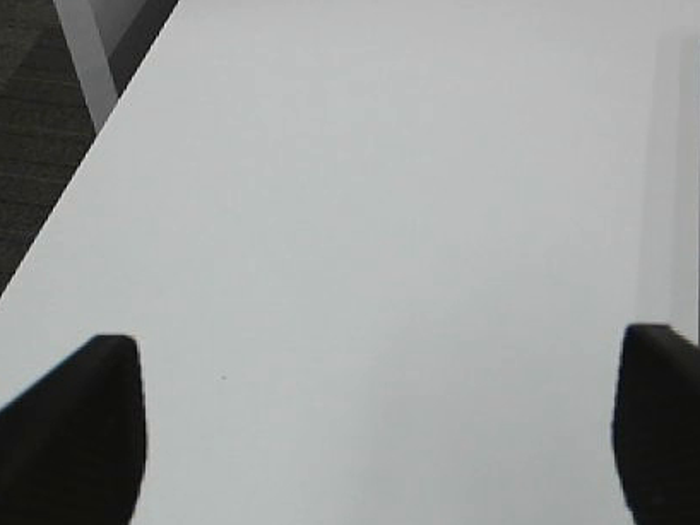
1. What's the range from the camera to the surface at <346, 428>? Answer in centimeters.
39.9 cm
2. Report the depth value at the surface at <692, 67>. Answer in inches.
20.9 in
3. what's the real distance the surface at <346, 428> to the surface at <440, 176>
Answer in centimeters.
16.0 cm
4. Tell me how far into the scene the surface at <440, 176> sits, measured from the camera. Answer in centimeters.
48.5 cm
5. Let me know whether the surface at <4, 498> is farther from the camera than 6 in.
no
